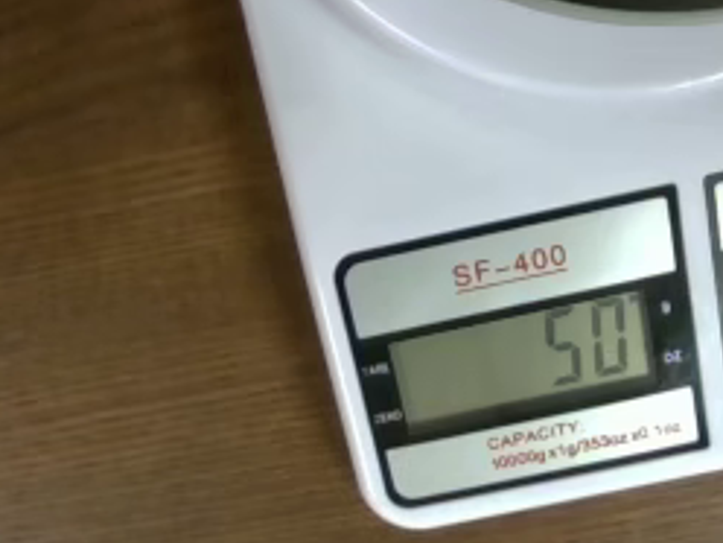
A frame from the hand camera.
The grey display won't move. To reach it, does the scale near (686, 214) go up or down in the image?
down
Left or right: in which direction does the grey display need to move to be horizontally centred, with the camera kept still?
left
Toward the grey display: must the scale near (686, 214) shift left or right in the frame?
left
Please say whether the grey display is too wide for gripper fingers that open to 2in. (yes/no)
no
